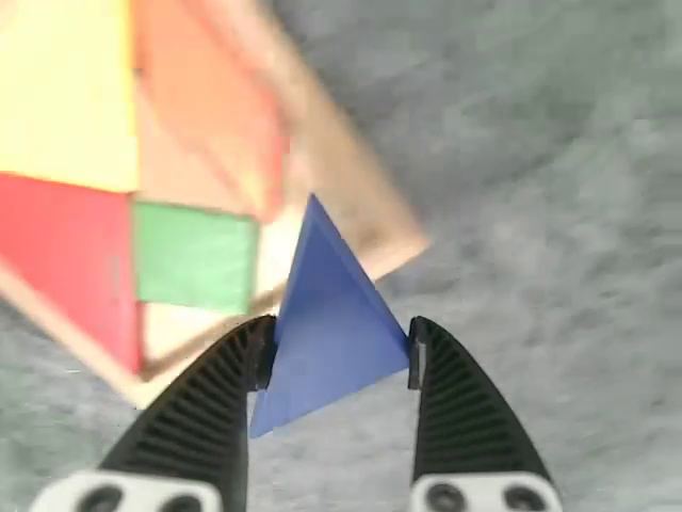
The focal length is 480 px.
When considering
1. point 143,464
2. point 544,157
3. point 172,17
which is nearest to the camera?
point 143,464

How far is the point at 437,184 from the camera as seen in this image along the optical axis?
0.476 ft

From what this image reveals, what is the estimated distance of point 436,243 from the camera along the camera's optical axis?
0.504ft

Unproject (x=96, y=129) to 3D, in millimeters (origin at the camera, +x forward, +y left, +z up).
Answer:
(133, 70, 35)

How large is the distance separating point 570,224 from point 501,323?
1.59 inches

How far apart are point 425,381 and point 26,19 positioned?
13.1 centimetres

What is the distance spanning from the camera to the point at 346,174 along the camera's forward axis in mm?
134

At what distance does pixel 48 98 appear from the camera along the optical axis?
130 mm

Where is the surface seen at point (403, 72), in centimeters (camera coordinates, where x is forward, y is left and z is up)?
(13.1, -1.4, 5.0)

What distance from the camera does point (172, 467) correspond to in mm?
79

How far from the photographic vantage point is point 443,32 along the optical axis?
127mm

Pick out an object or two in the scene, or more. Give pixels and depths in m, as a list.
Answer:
- dark blue triangle (319, 310): 0.117 m

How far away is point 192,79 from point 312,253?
59 millimetres

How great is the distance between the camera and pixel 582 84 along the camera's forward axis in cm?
13.1

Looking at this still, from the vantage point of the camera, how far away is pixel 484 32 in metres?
0.127

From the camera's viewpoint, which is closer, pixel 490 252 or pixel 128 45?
pixel 128 45

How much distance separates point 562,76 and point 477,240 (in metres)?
0.052

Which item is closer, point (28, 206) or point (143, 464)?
point (143, 464)
